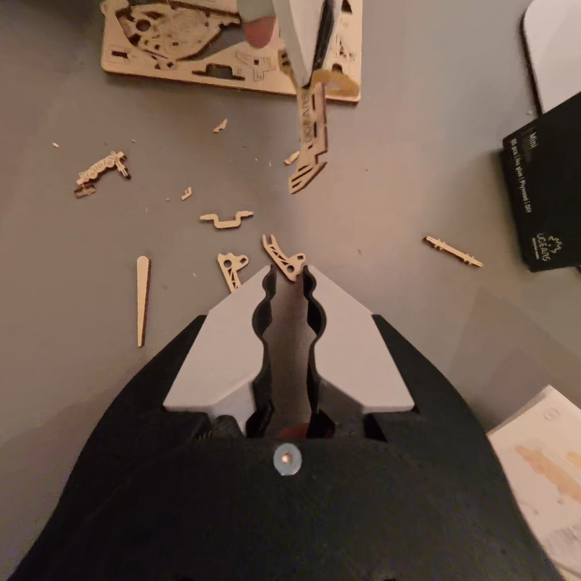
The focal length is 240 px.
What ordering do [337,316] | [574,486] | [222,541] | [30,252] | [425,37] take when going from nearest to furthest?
[222,541] → [337,316] → [574,486] → [30,252] → [425,37]

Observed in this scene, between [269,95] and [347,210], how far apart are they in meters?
0.095

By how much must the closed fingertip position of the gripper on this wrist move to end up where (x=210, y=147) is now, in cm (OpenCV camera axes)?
(-5.3, -7.9, 0.7)

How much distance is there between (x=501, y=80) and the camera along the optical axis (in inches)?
7.09

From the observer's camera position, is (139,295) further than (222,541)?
Yes

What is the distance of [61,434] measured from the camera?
137mm

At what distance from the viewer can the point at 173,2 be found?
0.160 meters

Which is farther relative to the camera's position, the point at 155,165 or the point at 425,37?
the point at 425,37

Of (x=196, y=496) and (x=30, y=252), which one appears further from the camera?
(x=30, y=252)

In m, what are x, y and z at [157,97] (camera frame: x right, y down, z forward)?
(-0.087, -0.127, 0.160)

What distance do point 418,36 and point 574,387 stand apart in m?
0.268

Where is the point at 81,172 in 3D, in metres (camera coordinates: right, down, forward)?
(-0.130, -0.074, 0.152)

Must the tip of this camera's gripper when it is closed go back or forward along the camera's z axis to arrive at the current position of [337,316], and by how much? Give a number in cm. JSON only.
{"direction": "back", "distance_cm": 5.8}

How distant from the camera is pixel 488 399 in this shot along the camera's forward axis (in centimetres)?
15.6

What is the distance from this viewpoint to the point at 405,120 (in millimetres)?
172

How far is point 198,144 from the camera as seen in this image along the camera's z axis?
0.523ft

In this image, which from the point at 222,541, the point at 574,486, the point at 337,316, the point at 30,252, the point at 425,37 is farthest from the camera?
the point at 425,37

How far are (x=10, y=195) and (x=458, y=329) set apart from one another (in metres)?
0.292

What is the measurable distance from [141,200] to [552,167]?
24.8 cm

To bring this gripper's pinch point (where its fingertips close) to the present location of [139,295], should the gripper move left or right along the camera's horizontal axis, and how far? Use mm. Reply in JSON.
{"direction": "left", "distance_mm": 90}

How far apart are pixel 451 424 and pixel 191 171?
0.180 meters

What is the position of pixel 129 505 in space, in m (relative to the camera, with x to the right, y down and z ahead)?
(-0.029, 0.038, 0.043)

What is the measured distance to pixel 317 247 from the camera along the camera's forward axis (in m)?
0.159

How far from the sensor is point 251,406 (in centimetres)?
7.1

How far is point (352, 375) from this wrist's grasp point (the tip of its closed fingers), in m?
0.092

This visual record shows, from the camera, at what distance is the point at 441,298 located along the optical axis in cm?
16.1

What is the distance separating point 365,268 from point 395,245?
26 millimetres
